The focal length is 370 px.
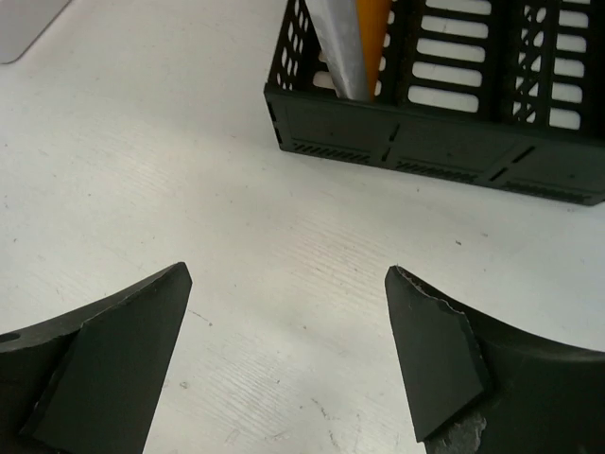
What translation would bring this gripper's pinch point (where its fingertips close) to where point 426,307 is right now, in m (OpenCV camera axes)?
(0.041, 0.005, -0.045)

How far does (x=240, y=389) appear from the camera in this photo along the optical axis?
274mm

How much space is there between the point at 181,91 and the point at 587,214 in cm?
34.9

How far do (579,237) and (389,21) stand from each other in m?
0.237

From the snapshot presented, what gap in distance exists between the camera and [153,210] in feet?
1.005

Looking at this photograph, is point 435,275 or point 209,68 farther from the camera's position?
point 209,68

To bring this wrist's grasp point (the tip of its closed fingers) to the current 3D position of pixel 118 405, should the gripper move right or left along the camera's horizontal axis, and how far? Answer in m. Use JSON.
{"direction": "left", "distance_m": 0.041}

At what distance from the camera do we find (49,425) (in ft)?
0.226

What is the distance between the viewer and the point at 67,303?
0.295m

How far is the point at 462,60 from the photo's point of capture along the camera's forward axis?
1.026 feet

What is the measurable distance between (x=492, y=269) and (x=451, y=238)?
0.037 m

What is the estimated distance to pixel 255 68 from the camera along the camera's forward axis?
1.070 feet

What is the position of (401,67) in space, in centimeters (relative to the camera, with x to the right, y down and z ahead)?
(8.4, -14.1, 31.4)

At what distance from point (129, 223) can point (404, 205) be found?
0.225m

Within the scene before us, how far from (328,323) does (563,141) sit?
0.191 m

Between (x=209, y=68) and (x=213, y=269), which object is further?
(x=209, y=68)

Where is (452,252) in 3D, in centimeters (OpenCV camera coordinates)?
(11.5, 1.5, 28.4)

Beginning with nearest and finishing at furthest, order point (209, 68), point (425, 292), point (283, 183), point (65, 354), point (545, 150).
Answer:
point (65, 354) → point (425, 292) → point (545, 150) → point (283, 183) → point (209, 68)

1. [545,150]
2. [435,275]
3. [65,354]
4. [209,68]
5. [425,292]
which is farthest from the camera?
[209,68]

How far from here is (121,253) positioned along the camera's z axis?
301 mm

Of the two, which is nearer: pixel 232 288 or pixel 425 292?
pixel 425 292

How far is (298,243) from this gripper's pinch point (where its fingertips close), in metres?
0.144

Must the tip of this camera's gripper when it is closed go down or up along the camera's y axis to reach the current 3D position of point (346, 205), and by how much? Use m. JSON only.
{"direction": "up", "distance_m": 0.038}

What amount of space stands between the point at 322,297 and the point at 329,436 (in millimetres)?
99

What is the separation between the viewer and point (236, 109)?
32.0cm

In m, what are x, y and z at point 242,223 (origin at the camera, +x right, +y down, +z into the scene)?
(-0.049, -0.007, 0.299)

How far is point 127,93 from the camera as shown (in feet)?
1.081
